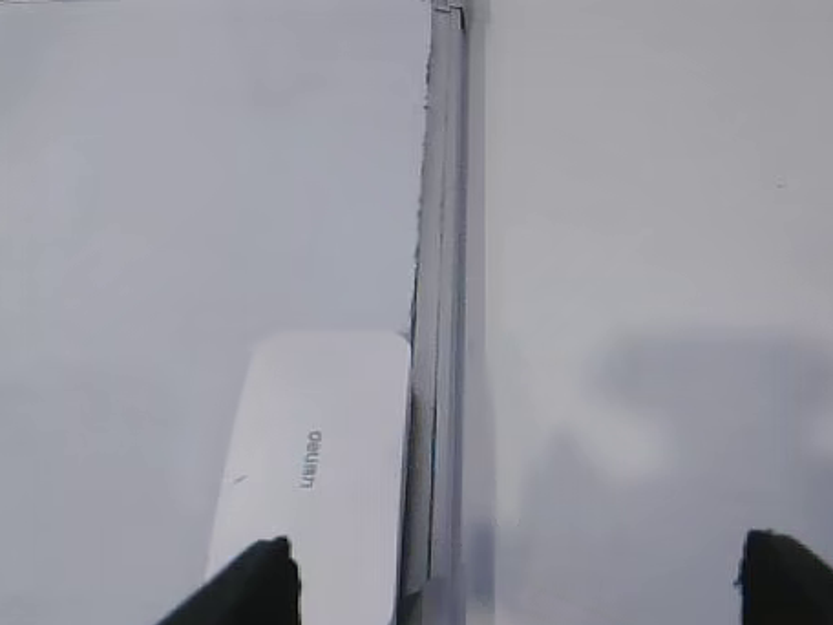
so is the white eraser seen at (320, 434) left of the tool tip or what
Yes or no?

yes

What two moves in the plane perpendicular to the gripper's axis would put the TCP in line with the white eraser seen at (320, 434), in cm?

left: 6.5 centimeters / down: 6.6 centimeters

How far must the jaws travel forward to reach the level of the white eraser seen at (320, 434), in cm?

about 18.3 centimeters

